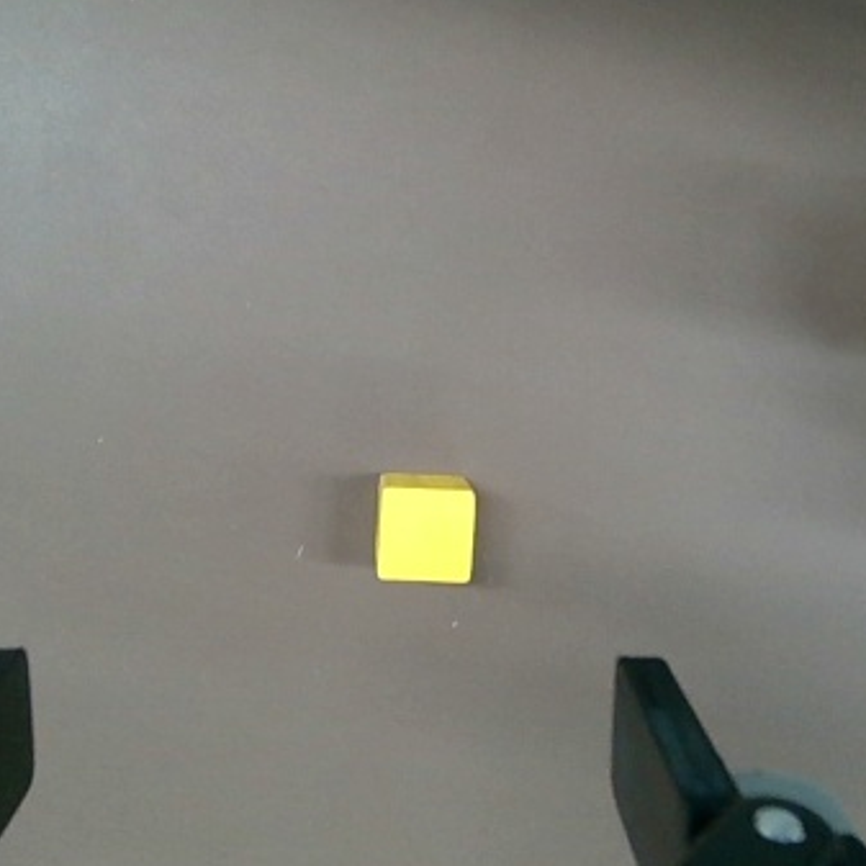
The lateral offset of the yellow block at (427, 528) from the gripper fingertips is 3 cm to the right.
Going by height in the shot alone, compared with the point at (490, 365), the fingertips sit lower.
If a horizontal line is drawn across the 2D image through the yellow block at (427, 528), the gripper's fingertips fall below it.
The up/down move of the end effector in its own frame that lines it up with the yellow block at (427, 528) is 9 cm down.
